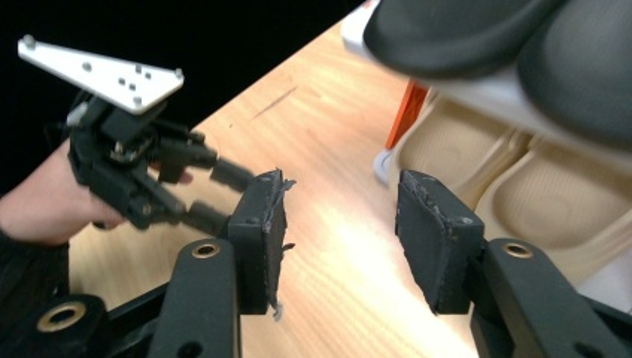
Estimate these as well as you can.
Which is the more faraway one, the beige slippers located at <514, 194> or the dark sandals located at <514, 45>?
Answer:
The beige slippers
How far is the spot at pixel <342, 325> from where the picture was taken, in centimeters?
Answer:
27.5 cm
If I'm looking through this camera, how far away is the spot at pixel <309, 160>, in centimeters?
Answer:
39.7 cm
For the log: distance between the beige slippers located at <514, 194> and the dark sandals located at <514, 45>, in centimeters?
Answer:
13.8 cm
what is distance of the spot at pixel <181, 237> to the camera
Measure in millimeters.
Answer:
383 mm
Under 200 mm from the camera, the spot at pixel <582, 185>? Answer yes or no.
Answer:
No
